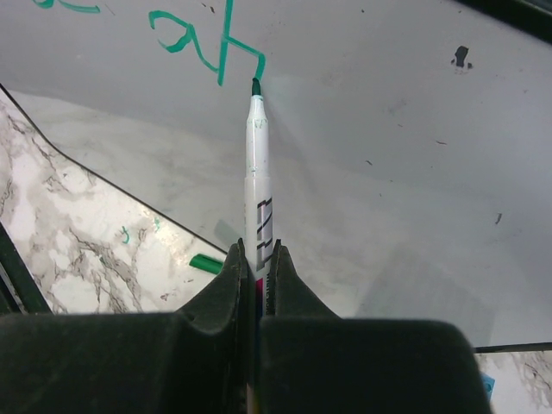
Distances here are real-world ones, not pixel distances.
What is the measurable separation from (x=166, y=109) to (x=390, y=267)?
0.489 feet

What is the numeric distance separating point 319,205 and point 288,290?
8.8 cm

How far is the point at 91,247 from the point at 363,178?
321 millimetres

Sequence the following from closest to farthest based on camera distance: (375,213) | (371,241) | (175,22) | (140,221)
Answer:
(175,22), (375,213), (371,241), (140,221)

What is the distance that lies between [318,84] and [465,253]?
9.6 centimetres

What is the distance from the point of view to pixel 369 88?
10.2 cm

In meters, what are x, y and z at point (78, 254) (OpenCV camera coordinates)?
(-0.211, 0.048, 0.355)

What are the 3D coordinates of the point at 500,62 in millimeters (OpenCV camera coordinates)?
(52, -34, 78)

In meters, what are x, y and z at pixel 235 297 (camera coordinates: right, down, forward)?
(-0.011, 0.023, 0.087)

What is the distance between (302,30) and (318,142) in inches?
1.83

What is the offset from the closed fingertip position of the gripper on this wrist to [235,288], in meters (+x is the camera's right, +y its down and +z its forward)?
(-0.006, 0.002, -0.056)

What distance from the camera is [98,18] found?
5.59 inches

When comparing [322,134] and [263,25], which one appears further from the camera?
[322,134]

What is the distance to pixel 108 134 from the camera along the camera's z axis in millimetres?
246

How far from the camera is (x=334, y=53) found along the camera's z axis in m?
0.098

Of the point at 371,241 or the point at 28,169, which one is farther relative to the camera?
the point at 28,169

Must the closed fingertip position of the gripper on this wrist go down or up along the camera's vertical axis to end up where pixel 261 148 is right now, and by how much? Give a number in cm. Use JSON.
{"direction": "up", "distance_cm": 4.1}

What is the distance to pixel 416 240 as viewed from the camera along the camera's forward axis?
156 millimetres

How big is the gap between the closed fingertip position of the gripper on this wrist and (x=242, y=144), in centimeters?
5.5

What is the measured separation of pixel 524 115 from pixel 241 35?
0.086 m

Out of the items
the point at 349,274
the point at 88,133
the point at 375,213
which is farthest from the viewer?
the point at 88,133

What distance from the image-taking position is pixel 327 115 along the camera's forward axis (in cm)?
12.0

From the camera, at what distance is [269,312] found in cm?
7.9

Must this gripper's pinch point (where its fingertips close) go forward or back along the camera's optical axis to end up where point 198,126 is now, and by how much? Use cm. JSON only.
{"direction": "forward", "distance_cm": 2.4}

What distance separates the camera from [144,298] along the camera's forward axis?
345 millimetres

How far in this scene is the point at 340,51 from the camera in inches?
3.82

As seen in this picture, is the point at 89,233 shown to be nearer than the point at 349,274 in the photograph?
No
